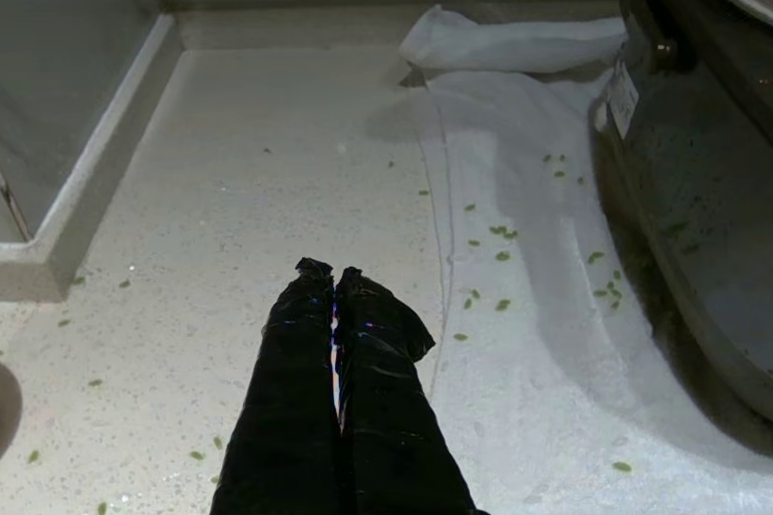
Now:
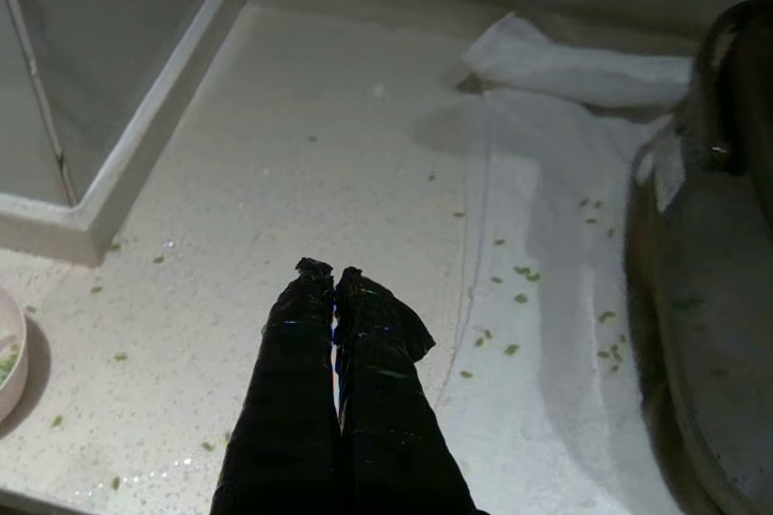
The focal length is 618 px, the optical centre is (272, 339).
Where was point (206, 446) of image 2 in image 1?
[196, 455]
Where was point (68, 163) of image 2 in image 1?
[15, 196]
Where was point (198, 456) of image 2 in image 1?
[188, 466]
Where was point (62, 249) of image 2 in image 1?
[24, 288]
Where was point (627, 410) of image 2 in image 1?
[638, 342]
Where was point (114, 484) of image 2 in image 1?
[100, 511]
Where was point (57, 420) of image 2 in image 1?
[34, 455]
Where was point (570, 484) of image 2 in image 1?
[595, 426]
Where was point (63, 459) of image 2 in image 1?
[43, 494]
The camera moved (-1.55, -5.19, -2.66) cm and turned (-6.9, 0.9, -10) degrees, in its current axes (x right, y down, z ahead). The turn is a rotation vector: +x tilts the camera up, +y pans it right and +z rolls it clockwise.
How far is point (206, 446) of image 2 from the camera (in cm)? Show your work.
Same point in image 1: (196, 455)
Lens distortion: small
Corrected for the turn = (196, 455) rotated by (6.9, -0.9, 10) degrees = (175, 364)
Parallax in y = 364 − 446 = -82 px
Pixels from centre = 364 − 339 = 25 px
Depth = (focal length × move down − pixels from centre × move ahead) / parallax = (618 × (-5.19) − 25 × (-2.66)) / (-82) = (-3207.42 − (-66.5)) / (-82) = -3140.92 / (-82) = 38.3 cm
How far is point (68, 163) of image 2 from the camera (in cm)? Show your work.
Same point in image 1: (15, 196)
Lens distortion: small
Corrected for the turn = (15, 196) rotated by (6.9, -0.9, 10) degrees = (30, 68)
Parallax in y = 68 − 163 = -95 px
Pixels from centre = 68 − 339 = -271 px
Depth = (focal length × move down − pixels from centre × move ahead) / parallax = (618 × (-5.19) − (-271) × (-2.66)) / (-95) = (-3207.42 − 720.86) / (-95) = -3928.28 / (-95) = 41.4 cm
